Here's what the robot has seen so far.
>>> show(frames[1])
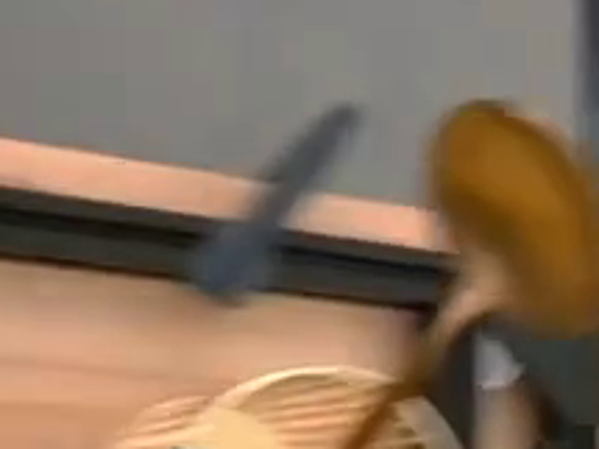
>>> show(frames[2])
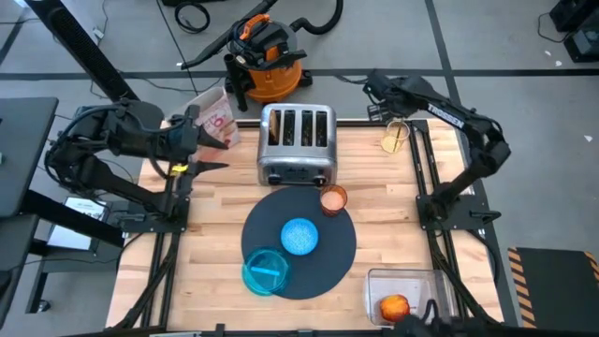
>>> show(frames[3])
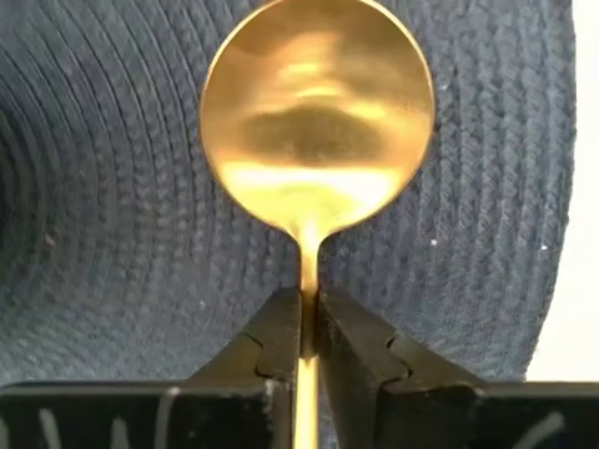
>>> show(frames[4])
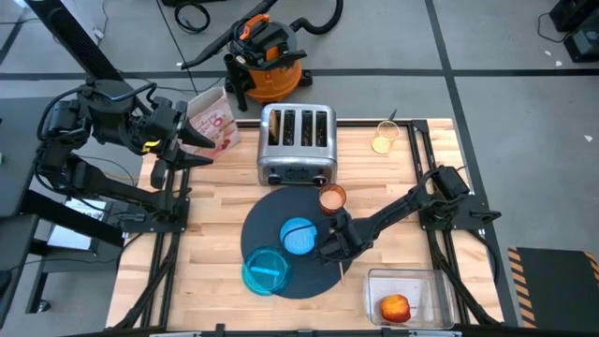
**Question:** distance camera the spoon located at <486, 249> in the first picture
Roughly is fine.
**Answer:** Around 8 inches.

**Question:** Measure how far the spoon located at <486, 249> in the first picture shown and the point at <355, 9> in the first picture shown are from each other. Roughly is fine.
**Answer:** Around 49 inches.

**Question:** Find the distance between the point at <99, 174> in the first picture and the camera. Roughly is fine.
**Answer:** Around 13 inches.

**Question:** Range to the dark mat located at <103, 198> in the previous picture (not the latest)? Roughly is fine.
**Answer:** Around 4 inches.

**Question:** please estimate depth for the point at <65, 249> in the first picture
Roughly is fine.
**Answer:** Around 12 inches.

